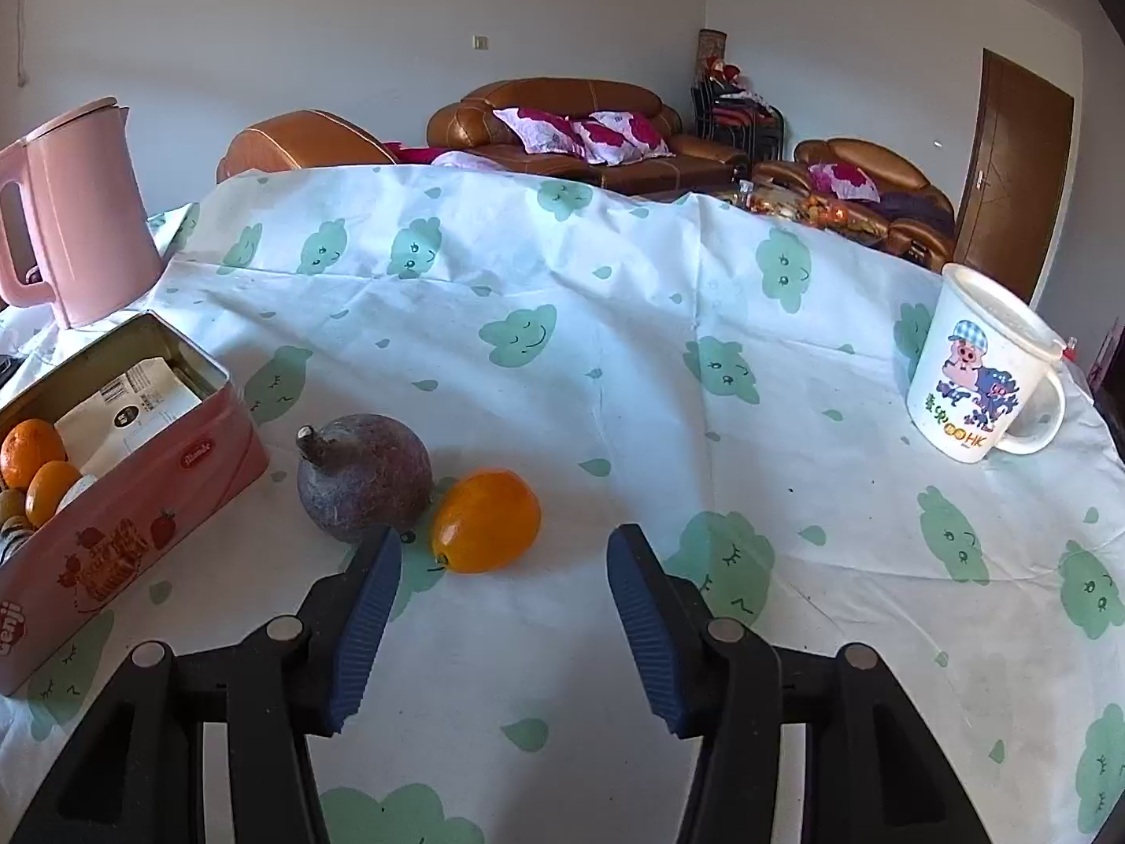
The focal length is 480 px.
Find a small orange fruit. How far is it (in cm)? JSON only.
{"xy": [488, 516], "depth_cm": 15.5}
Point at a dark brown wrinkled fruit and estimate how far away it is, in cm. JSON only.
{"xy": [366, 477], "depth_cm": 15.4}
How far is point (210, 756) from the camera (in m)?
0.10
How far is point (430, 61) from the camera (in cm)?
217.9
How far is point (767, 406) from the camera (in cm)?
23.5
